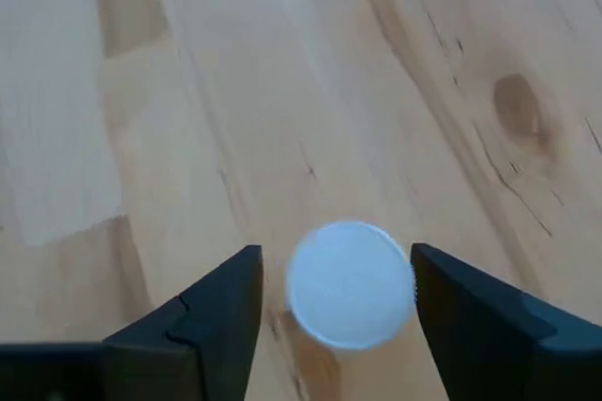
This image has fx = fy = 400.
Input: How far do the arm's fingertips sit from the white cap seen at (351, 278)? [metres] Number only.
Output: 0.018
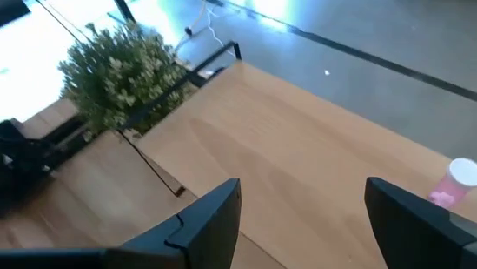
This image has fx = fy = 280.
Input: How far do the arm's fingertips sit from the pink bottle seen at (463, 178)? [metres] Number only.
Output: 0.182
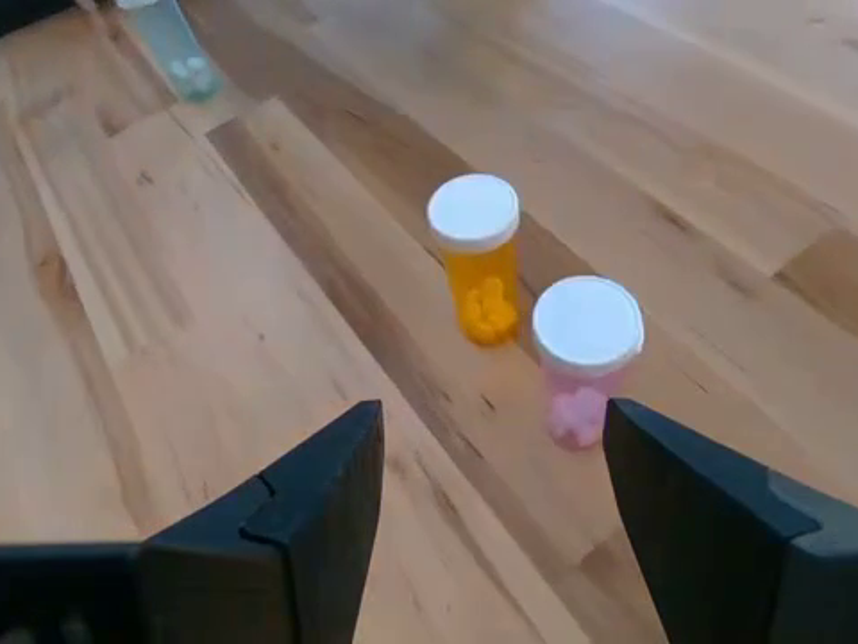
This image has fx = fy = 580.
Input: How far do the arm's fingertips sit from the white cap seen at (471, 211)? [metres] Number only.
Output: 0.075
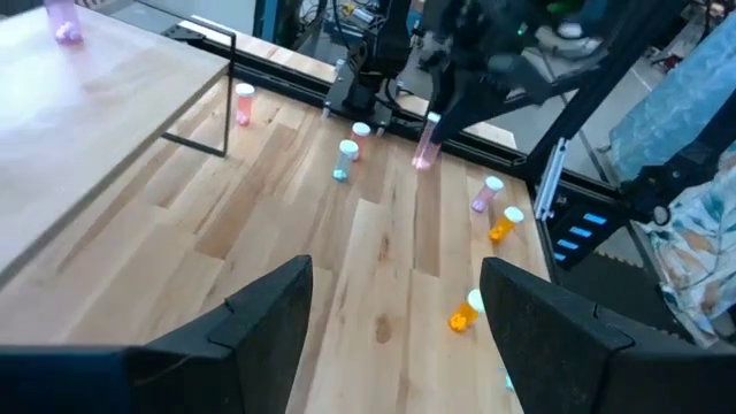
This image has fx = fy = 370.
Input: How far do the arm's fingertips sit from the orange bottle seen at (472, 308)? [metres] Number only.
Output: 0.343
